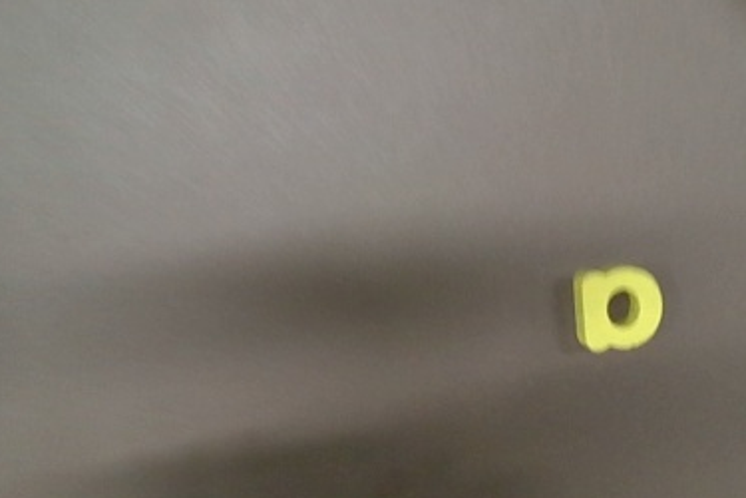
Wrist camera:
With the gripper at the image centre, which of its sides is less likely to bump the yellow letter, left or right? left
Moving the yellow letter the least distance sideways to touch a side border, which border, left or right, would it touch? right
